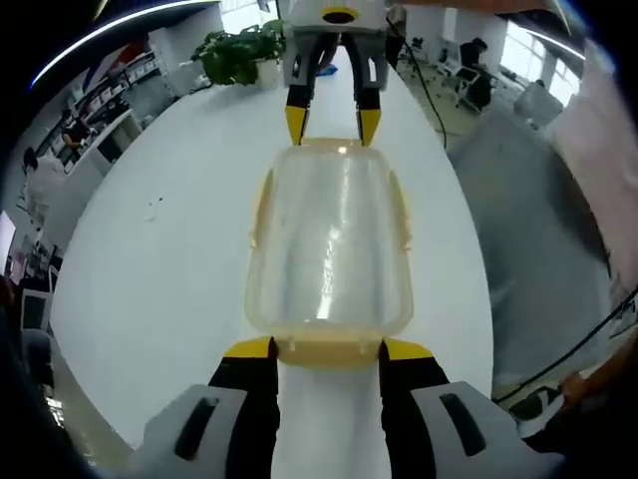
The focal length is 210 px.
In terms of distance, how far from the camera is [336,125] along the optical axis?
16.74 inches

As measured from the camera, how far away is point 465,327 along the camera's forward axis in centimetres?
20.3

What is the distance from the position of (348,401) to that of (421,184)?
13.10 inches

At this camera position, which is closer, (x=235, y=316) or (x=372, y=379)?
(x=372, y=379)

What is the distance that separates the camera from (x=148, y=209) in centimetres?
33.5

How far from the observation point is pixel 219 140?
0.433 metres

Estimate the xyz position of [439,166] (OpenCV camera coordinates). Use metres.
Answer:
(0.218, -0.141, 0.347)

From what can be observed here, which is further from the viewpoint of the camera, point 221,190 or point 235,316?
point 221,190

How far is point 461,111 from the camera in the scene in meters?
2.125

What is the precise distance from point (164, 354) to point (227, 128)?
53.0 cm

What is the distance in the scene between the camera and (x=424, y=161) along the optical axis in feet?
1.162

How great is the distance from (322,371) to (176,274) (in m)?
0.244

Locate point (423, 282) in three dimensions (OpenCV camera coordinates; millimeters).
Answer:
(121, 53, 239)

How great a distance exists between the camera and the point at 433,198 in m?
0.306

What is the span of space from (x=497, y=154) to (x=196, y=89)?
1368 millimetres

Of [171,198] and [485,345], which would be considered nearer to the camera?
[485,345]

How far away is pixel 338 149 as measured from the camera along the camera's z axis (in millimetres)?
198
